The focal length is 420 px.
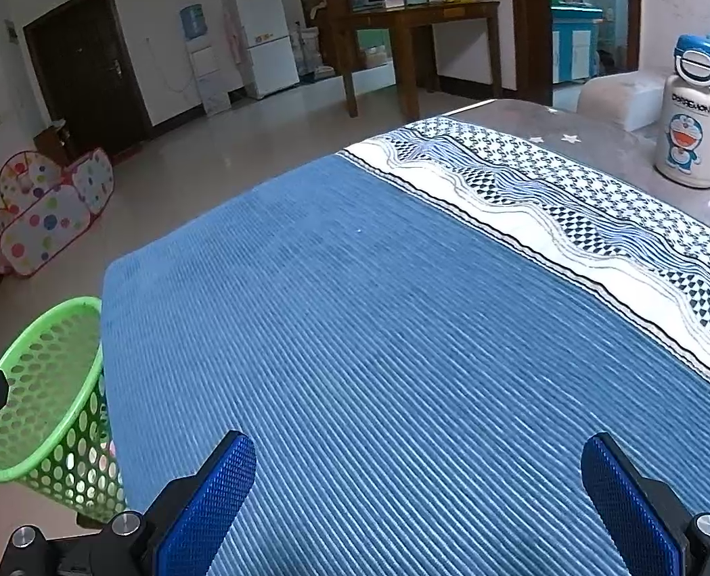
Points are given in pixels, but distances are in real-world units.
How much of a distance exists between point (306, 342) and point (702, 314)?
28.3cm

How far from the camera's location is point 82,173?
96.91 inches

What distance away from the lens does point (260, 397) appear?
0.255 metres

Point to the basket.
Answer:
(57, 410)

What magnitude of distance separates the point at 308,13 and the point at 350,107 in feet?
7.658

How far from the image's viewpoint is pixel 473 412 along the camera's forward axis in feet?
0.704

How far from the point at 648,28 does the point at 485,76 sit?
4.215 feet

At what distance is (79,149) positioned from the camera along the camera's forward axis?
11.843 ft

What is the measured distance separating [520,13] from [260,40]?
2.753 metres

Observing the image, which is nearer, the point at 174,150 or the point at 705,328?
the point at 705,328

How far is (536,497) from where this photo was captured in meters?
0.168

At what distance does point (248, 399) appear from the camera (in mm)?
256

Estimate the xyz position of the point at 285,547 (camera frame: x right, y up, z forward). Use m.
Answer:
(-0.039, -0.128, 0.178)

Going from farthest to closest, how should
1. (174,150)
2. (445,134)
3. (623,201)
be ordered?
(174,150)
(445,134)
(623,201)

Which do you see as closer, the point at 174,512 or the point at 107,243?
the point at 174,512

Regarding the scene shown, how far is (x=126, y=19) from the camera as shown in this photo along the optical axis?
3258 millimetres

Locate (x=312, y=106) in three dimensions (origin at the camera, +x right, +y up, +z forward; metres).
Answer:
(-0.400, 1.540, 3.309)

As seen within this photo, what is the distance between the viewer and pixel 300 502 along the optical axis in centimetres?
19.6
